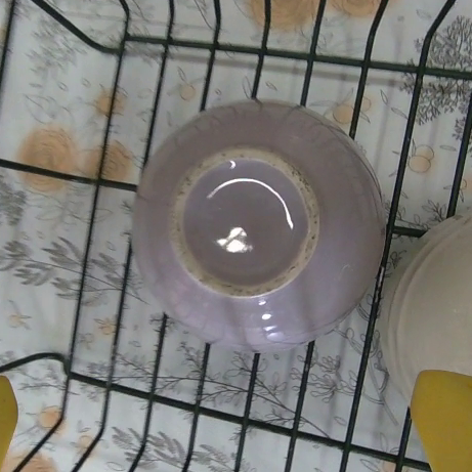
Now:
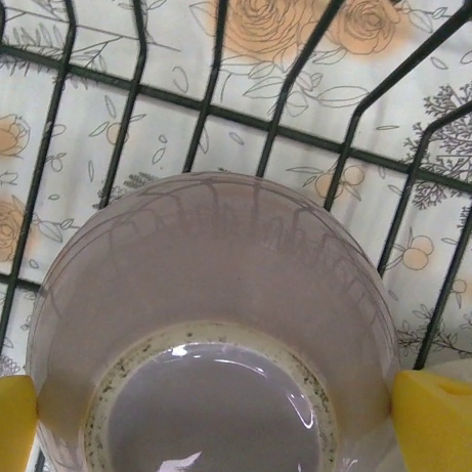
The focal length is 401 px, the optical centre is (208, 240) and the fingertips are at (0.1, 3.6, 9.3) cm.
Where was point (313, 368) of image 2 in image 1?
[296, 166]
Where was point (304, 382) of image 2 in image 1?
[292, 175]
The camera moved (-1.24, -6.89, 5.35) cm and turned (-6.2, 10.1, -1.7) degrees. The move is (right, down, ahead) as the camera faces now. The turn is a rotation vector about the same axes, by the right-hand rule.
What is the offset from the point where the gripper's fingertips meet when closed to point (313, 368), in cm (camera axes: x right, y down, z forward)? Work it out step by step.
In image 1: (296, 166)
Lens distortion: small
Corrected for the turn = (296, 166) rotated by (6.2, -10.1, 1.7) degrees = (228, 124)
Disparity in y = 124 - 368 = -244 px
Pixels from centre = 124 - 240 = -116 px
Depth = (focal length × move down - pixels from centre × move ahead) / disparity = (401 × (-6.89) - (-116) × 5.35) / (-244) = (-2762.89 - (-620.6)) / (-244) = -2142.29 / (-244) = 8.8 cm
Right of the camera = (x - centre x) × depth / focal length = (313 - 208) × 8.8 / 401 = 2.3 cm
Down from the camera = (y - centre y) × depth / focal length = (368 - 240) × 8.8 / 401 = 2.8 cm
Offset = (right, down, depth) - fingertips = (2.3, 2.8, 8.8) - (0.1, 3.6, 9.3) = (2.2, -0.8, -0.5) cm
Is that point where the fingertips would close? maybe
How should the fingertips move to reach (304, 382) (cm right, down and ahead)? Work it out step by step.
In image 1: (292, 175)
Lens distortion: small
Corrected for the turn = (292, 175) rotated by (6.2, -10.1, 1.7) degrees = (224, 133)
Disparity in y = 133 - 382 = -249 px
Pixels from centre = 133 - 240 = -107 px
Depth = (focal length × move down - pixels from centre × move ahead) / disparity = (401 × (-6.89) - (-107) × 5.35) / (-249) = (-2762.89 - (-572.45)) / (-249) = -2190.44 / (-249) = 8.8 cm
Right of the camera = (x - centre x) × depth / focal length = (304 - 208) × 8.8 / 401 = 2.1 cm
Down from the camera = (y - centre y) × depth / focal length = (382 - 240) × 8.8 / 401 = 3.1 cm
Offset = (right, down, depth) - fingertips = (2.1, 3.1, 8.8) - (0.1, 3.6, 9.3) = (2.0, -0.5, -0.5) cm
Is that point where the fingertips would close? maybe
